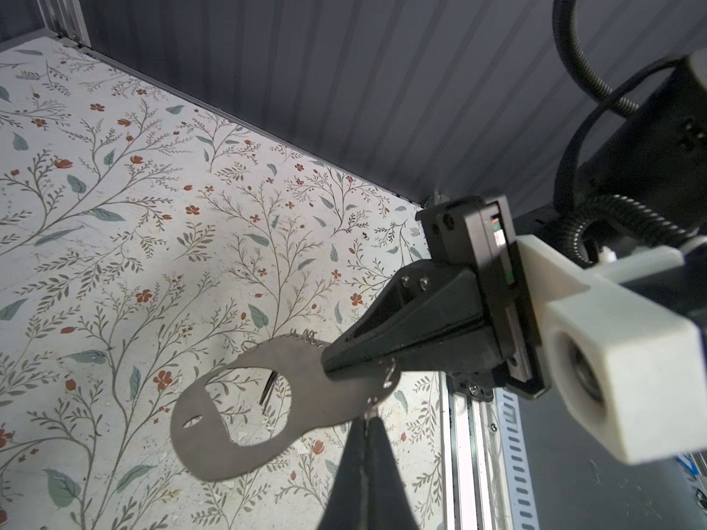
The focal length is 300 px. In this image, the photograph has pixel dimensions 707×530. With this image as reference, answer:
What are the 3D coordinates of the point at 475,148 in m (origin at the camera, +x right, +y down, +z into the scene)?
(0.239, -0.213, 0.574)

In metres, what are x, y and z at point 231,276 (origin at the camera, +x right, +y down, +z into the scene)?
(-0.152, 0.013, 0.380)

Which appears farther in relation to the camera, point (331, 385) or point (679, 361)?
point (331, 385)

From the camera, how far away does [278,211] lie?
1.523ft

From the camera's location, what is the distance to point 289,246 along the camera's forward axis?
43.7cm

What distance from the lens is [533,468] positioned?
38.3 centimetres

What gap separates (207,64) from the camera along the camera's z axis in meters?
0.55

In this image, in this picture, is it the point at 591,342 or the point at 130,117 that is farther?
the point at 130,117

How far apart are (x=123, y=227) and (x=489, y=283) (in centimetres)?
41.0

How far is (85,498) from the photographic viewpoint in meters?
0.24

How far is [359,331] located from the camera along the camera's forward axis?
154 millimetres

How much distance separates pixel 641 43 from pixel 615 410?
0.61 meters

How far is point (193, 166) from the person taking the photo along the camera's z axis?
45.2cm

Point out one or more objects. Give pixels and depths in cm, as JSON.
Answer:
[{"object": "floral-patterned table", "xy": [78, 230], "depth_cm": 34.5}]

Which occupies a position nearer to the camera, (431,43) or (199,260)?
(199,260)

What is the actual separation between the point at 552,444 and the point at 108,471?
0.52 meters

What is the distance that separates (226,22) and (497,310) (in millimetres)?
604

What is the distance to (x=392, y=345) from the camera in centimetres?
13.4
